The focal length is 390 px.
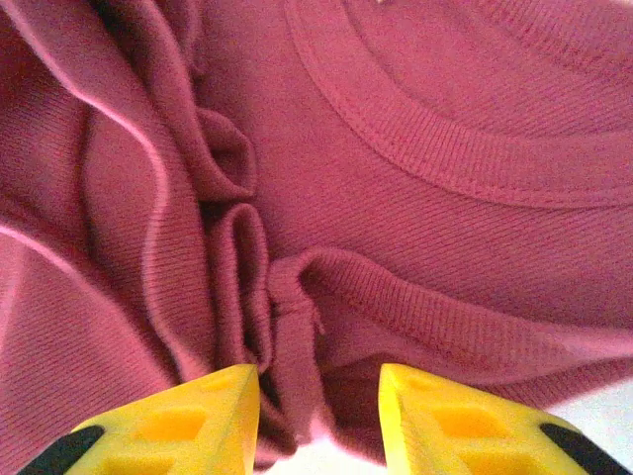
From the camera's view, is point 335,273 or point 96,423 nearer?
point 96,423

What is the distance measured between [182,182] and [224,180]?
0.020 metres

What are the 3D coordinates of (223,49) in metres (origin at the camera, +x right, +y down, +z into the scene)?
(-0.033, -0.070, 0.143)

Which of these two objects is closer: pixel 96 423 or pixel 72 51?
pixel 96 423

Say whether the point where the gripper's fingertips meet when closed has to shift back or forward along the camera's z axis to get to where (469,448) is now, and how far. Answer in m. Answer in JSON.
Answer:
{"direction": "back", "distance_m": 0.036}

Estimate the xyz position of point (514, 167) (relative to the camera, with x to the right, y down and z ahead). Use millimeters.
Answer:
(59, -21, 112)

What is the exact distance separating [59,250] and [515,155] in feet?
0.452

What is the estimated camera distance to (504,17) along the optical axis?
0.113m

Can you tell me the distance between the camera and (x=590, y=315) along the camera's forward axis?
0.107 m

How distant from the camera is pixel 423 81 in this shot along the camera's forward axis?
12.1 centimetres

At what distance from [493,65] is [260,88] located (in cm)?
7.6

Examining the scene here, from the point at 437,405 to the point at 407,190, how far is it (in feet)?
0.230

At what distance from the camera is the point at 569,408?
0.108m

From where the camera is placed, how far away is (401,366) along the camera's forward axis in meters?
0.087

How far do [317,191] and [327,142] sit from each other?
17 millimetres

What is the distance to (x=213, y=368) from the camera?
0.106 metres

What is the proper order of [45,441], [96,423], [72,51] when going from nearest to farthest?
1. [96,423]
2. [72,51]
3. [45,441]

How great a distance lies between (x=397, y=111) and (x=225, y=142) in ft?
0.187

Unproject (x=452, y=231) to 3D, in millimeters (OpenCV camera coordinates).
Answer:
(43, -2, 119)

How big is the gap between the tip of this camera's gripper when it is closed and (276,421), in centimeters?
2.7

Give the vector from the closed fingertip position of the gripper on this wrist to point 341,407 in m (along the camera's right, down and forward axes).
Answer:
(0.008, 0.016, 0.025)

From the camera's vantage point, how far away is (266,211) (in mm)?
138

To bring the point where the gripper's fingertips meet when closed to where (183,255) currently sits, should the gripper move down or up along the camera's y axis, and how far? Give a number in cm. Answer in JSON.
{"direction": "up", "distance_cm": 3.1}

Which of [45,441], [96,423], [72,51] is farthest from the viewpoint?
[45,441]

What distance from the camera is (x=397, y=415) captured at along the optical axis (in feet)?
0.244

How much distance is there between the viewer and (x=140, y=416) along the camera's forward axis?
68mm
